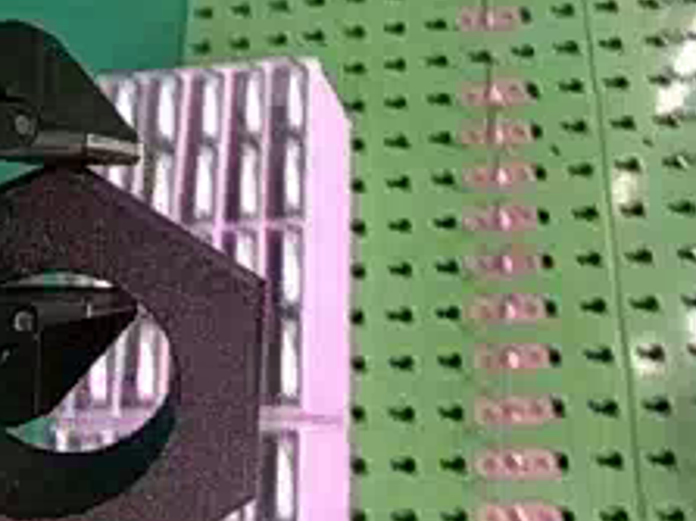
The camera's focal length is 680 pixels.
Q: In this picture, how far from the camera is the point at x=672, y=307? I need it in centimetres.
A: Looks like 65.2 centimetres.
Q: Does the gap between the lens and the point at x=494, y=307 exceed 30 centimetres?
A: yes
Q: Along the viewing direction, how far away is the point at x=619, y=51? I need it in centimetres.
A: Roughly 74.8 centimetres.
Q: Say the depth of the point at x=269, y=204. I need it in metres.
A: Roughly 0.617 metres from the viewpoint.
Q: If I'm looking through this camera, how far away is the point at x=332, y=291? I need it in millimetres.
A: It's roughly 666 millimetres from the lens.
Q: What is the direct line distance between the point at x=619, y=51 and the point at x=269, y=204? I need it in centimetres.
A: About 45.1 centimetres apart.
